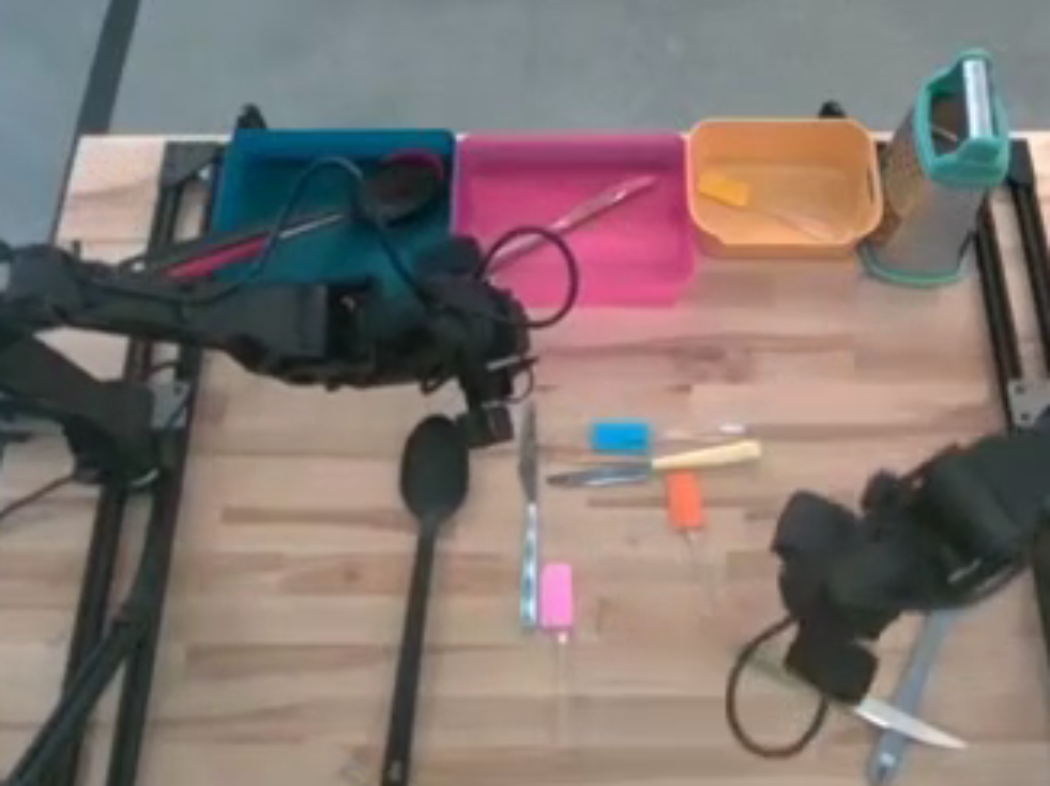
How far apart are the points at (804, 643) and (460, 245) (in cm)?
42.7
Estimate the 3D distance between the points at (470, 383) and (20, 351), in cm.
35.1
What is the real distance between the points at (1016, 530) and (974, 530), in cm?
2.4
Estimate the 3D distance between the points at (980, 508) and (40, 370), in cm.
68.9
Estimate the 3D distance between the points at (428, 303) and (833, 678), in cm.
40.0
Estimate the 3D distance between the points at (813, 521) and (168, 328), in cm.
49.3
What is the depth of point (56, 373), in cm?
81.7
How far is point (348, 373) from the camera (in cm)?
77.0
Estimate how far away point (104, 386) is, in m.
0.888
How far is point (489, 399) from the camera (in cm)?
88.6
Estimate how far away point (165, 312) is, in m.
0.712
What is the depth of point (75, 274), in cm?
68.8
